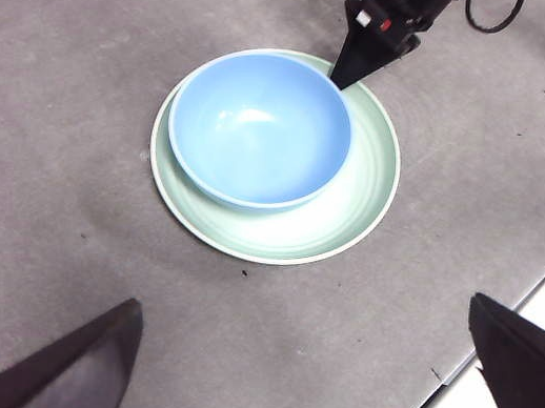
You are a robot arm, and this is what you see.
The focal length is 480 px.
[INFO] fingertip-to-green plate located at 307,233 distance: 26.8 cm
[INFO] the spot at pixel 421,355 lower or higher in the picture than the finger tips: lower
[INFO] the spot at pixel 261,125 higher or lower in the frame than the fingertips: higher
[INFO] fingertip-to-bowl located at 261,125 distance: 32.1 cm
